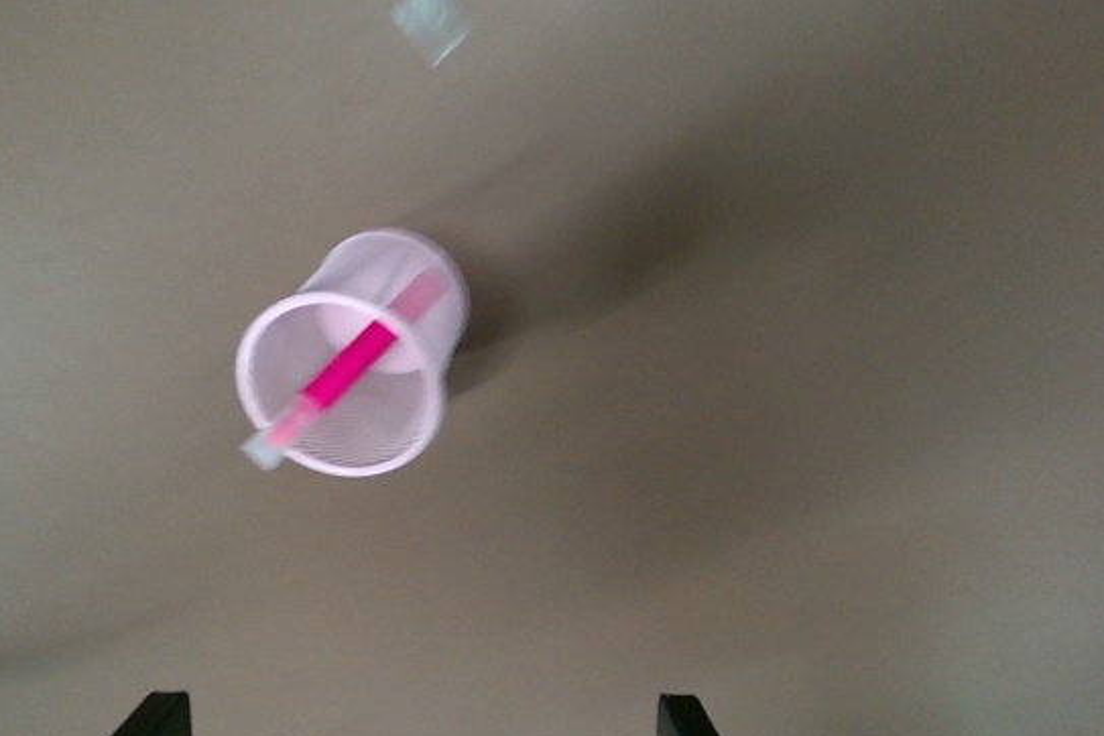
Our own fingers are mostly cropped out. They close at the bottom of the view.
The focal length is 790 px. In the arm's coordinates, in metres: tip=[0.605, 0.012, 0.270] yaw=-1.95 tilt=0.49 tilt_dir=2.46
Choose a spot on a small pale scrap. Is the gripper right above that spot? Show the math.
Small pale scrap: pixel (427, 17)
Where the gripper would land: (537, 256)
Error right in the picture ~ -0.050 m
Error up in the picture ~ 0.108 m
Picture right, in the arm's axes = (cos(yaw), sin(yaw)) = (cos(-1.95), sin(-1.95)) = (-0.370, -0.929)
Picture up, in the arm's axes = (-sin(yaw), cos(yaw)) = (0.929, -0.370)
Move = error right * picture right + error up * picture up = -0.050 * (-0.370, -0.929) + 0.108 * (0.929, -0.370) = (0.119, 0.006) m
New position = tip + move = (0.605, 0.012) + (0.119, 0.006) = (0.724, 0.018) m
Distance to move = sqrt(0.119**2 + 0.006**2) = 0.119 m
Lined up (within 0.02 m)? 0.119 >= 0.02, so no
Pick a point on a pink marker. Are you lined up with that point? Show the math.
Pink marker: pixel (271, 446)
Where the gripper would land: (537, 256)
Error right in the picture ~ -0.109 m
Error up in the picture ~ -0.054 m
Picture right, in the arm's axes = (cos(yaw), sin(yaw)) = (cos(-1.95), sin(-1.95)) = (-0.370, -0.929)
Picture up, in the arm's axes = (-sin(yaw), cos(yaw)) = (0.929, -0.370)
Move = error right * picture right + error up * picture up = -0.109 * (-0.370, -0.929) + (-0.054) * (0.929, -0.370) = (-0.010, 0.121) m
New position = tip + move = (0.605, 0.012) + (-0.010, 0.121) = (0.595, 0.133) m
Distance to move = sqrt((-0.010)**2 + 0.121**2) = 0.121 m
Lined up (within 0.02 m)? 0.121 >= 0.02, so no
